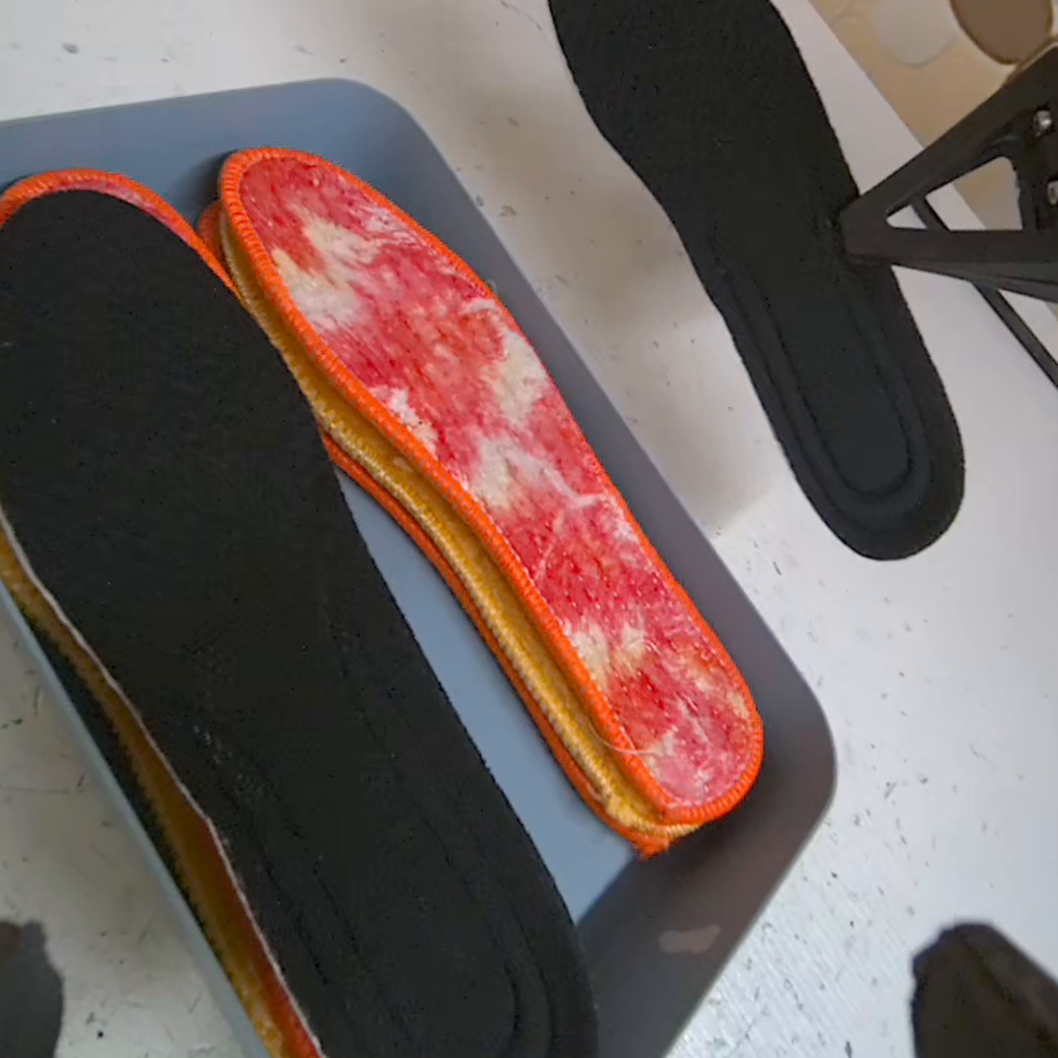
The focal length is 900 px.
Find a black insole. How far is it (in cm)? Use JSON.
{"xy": [679, 47], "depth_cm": 29.8}
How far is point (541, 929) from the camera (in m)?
0.212
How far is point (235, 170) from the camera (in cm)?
27.9
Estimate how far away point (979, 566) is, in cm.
43.2
